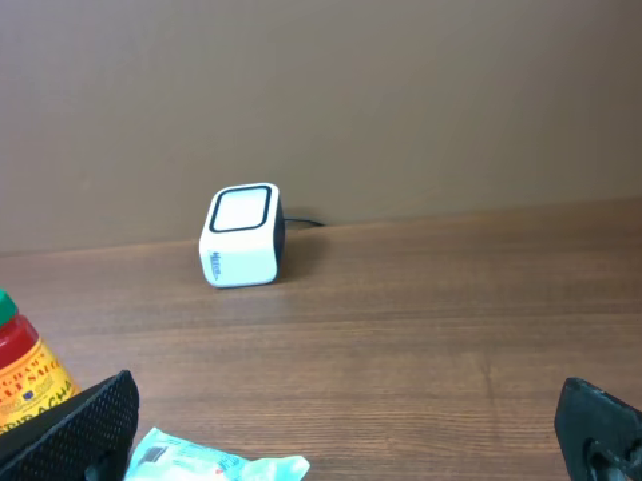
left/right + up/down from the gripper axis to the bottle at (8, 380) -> left: 18.5 cm, then down: 9.6 cm
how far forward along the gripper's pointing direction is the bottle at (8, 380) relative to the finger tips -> 10.7 cm
